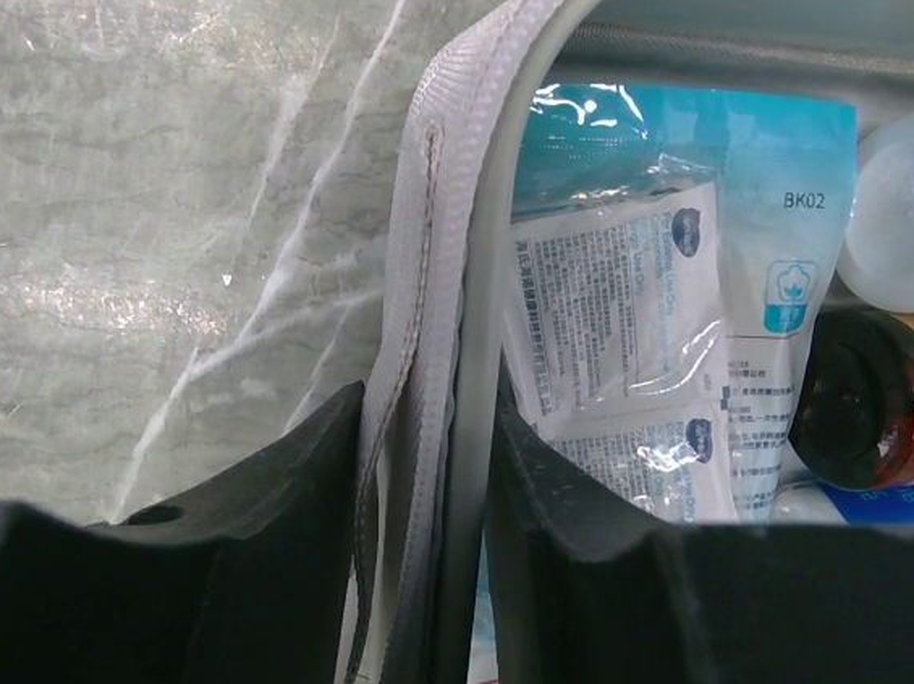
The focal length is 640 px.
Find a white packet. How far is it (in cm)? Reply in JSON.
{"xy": [617, 330], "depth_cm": 14.1}
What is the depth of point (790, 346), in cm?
14.8
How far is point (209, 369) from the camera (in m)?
0.159
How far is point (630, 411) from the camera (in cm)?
14.6
